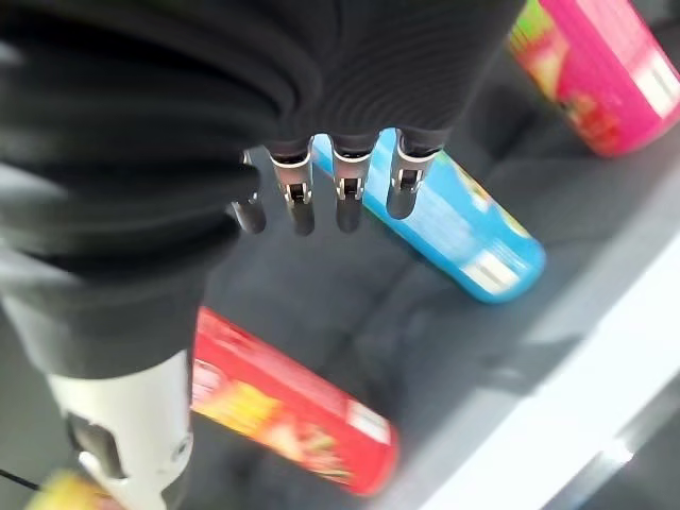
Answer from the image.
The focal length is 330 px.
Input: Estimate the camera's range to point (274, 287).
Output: Approximately 39.1 cm
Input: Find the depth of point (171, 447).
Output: Approximately 6.3 cm
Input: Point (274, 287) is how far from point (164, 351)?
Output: Approximately 33.9 cm
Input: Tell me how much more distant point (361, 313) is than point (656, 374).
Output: Approximately 24.7 cm
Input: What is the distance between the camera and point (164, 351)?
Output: Approximately 5.4 cm
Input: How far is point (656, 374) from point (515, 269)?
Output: Approximately 9.1 cm
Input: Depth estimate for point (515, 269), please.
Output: Approximately 22.0 cm
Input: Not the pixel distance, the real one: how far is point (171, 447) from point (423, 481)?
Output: Approximately 17.7 cm
